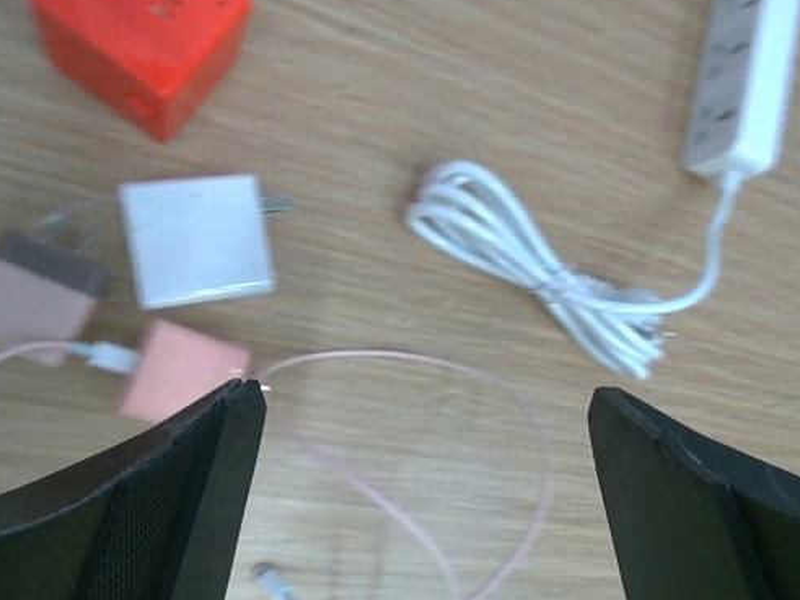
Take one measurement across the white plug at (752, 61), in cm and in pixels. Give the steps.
Real size ≈ 5.5 cm
Edge pixels: (705, 53), (793, 69)
Size in the image = √((793 - 705)² + (69 - 53)²) = 89 px
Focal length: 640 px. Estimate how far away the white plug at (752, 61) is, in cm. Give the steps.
Depth = focal length · real size / size in the image = 640 · 5.5 / 89 = 39.6 cm
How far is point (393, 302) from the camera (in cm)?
33.8
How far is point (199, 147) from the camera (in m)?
0.303
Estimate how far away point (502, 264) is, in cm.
33.6
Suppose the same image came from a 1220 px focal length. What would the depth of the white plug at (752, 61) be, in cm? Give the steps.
Depth = focal length · real size / size in the image = 1220 · 5.5 / 89 = 75.4 cm
